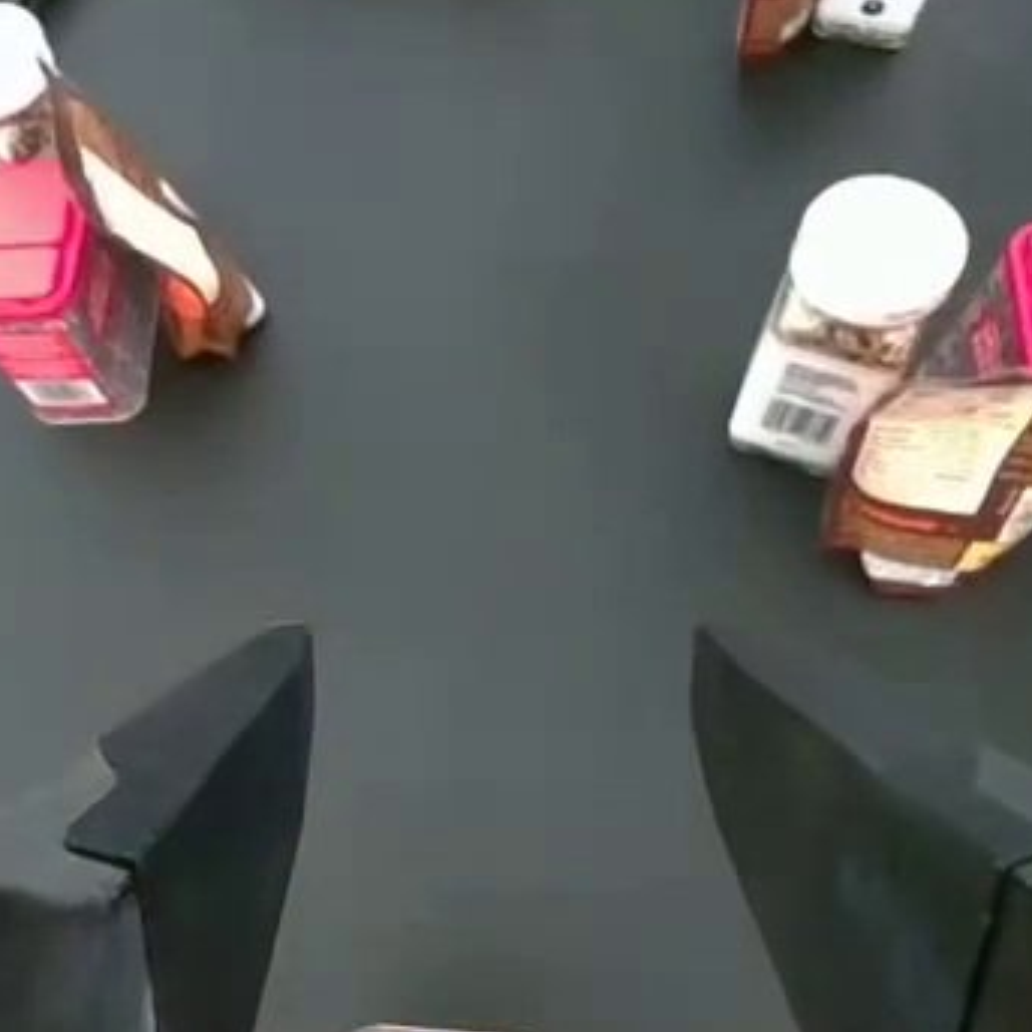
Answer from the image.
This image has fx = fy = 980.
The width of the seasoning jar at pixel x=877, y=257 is 4.1 centimetres.
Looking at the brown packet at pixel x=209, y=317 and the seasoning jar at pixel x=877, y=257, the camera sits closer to the seasoning jar.
